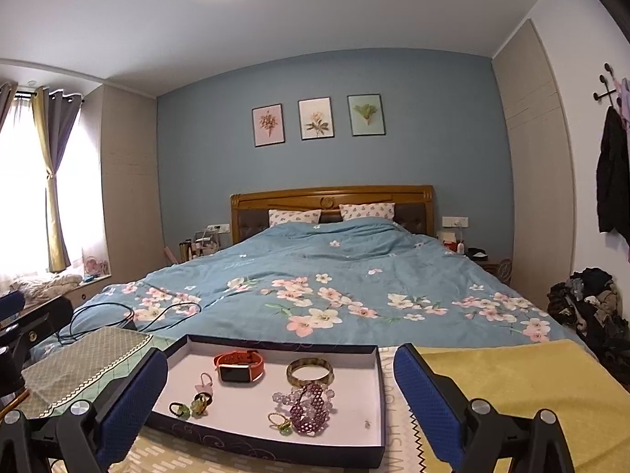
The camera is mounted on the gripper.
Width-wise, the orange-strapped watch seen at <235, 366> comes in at 6 centimeters.
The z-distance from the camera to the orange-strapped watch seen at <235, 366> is 34 centimeters.
